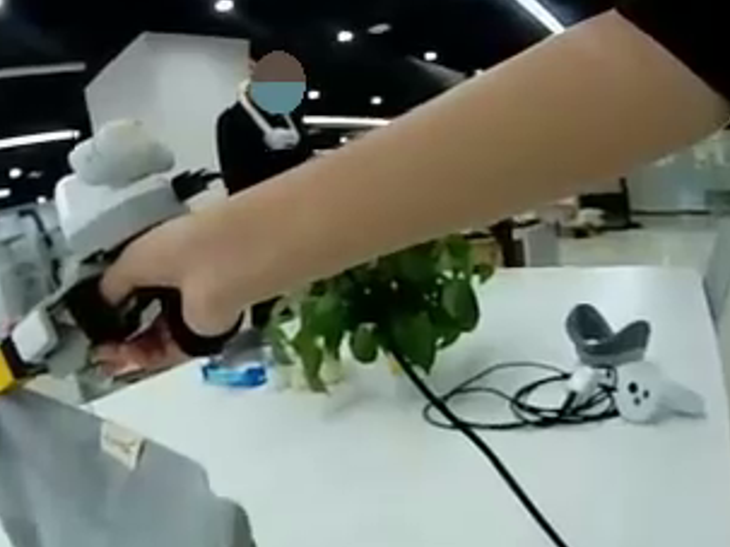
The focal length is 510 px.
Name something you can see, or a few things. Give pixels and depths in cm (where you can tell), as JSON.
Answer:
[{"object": "potted plant", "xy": [393, 309], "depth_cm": 77.2}, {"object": "black cable", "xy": [538, 516]}, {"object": "grey towel", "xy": [95, 495]}, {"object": "person", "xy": [273, 131], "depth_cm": 179.4}]

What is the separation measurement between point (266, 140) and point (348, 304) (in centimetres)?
116.4

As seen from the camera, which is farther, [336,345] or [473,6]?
[473,6]

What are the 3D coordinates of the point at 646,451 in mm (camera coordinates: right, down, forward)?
(365, 199, 543)

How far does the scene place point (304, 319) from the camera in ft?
2.67

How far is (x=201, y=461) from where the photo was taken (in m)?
0.67

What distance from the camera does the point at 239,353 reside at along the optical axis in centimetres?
99.6

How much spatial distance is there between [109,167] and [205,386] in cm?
84.4

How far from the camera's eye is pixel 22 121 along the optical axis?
4199mm

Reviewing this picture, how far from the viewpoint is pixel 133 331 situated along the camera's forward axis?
275 millimetres

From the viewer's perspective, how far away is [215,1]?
11.135 ft

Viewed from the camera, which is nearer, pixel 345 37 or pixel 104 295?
pixel 104 295

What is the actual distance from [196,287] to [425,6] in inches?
187.51

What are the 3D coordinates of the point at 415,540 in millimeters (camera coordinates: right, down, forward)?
(60, 256, 452)

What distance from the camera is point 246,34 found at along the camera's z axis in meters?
4.07

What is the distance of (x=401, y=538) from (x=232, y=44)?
4.08 m

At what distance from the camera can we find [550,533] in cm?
42.9

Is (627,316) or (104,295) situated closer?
(104,295)
